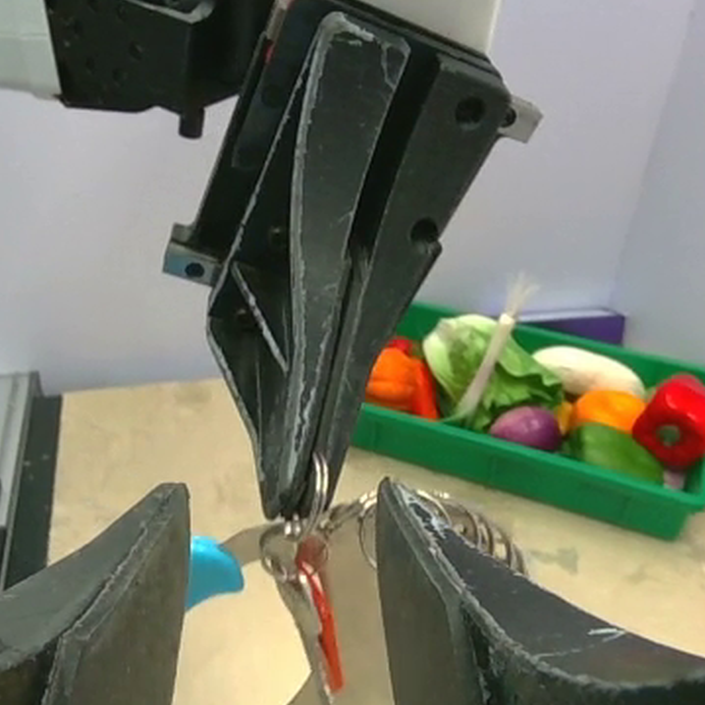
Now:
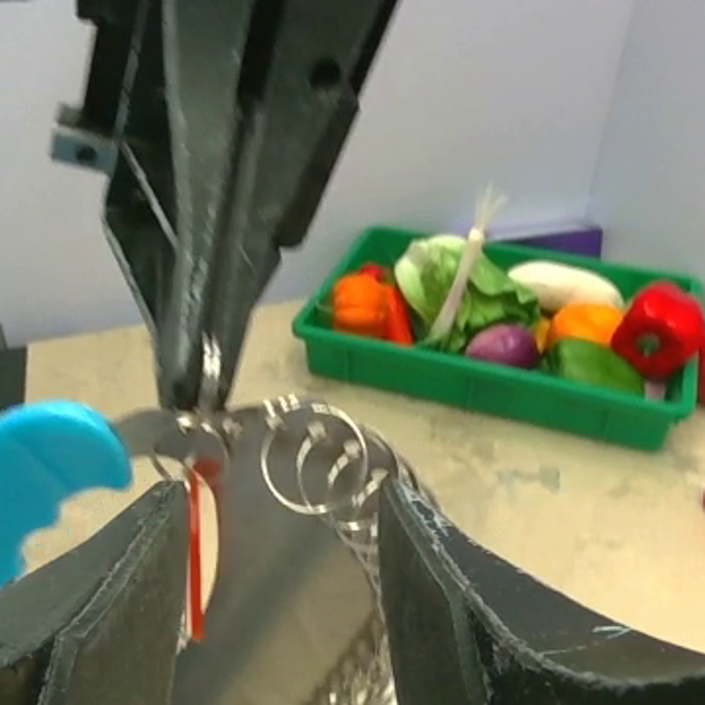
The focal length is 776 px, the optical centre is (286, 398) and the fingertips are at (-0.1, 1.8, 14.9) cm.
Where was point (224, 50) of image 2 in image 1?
[344, 211]
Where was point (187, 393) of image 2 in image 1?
[291, 502]
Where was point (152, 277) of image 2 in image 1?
[252, 386]
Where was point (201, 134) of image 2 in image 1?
[318, 278]
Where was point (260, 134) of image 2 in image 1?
[366, 280]
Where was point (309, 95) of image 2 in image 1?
[409, 248]
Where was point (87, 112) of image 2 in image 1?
[198, 234]
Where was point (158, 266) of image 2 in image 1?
[257, 375]
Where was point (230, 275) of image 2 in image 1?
[335, 402]
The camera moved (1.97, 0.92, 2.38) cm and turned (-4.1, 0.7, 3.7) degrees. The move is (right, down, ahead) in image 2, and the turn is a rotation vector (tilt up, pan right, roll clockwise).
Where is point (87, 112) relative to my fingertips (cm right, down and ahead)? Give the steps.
In image 1: (198, 234)
Lens distortion: small
With the camera's turn undone = (198, 234) rotated by (4.1, -0.7, -3.7) degrees = (174, 181)
Shift in x = 174 − 87 = 87 px
Pixels from centre = 174 − 286 = -112 px
Depth = (focal length × move right − pixels from centre × move ahead) / shift = (776 × 1.97 − (-112) × 2.38) / 87 = (1528.72 − (-266.56)) / 87 = 1795.28 / 87 = 20.6 cm
Right of the camera = (x − centre x) × depth / focal length = (87 − 286) × 20.6 / 776 = -5.3 cm
Down from the camera = (y − centre y) × depth / focal length = (112 − 398) × 20.6 / 776 = -7.6 cm
From the fingertips = (right, down, depth) − fingertips = (-5.3, -7.6, 20.6) − (-0.1, 1.8, 14.9) = (-5.2, -9.4, 5.7) cm
Between the fingers? no
